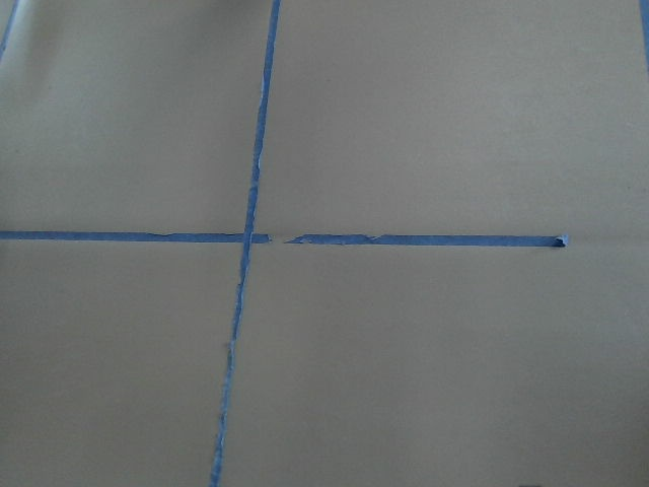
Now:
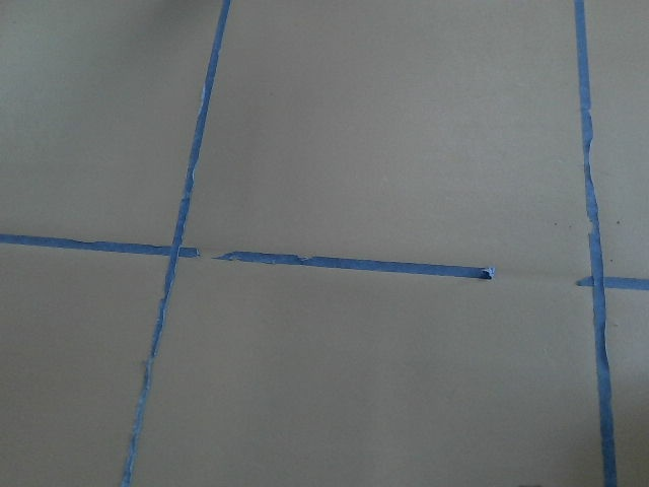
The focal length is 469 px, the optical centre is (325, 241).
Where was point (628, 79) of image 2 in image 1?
out of view
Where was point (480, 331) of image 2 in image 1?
[557, 299]
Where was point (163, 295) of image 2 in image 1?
[240, 280]
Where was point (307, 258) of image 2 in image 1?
[376, 237]
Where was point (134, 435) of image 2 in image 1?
[223, 413]
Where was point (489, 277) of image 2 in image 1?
[562, 245]
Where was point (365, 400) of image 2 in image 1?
[444, 371]
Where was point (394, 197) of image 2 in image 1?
[459, 172]
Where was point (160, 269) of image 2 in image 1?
[235, 256]
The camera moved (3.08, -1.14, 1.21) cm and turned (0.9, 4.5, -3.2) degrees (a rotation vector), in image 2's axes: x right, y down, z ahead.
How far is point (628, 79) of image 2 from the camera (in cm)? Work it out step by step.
In image 1: out of view, so can't triangulate
Depth: about 47.2 cm
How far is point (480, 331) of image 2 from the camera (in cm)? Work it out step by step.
In image 1: (557, 299)
Lens distortion: small
Corrected for the turn = (557, 299) rotated by (-0.9, -4.5, 3.2) degrees = (510, 316)
Parallax in x = 510 - 480 = 30 px
Pixels from centre = 510 - 325 = 185 px
Depth = (focal length * move right - pixels from centre * move ahead) / parallax = (469 * 3.08 - 185 * 1.21) / 30 = (1444.52 - 223.85) / 30 = 1220.67 / 30 = 40.7 cm
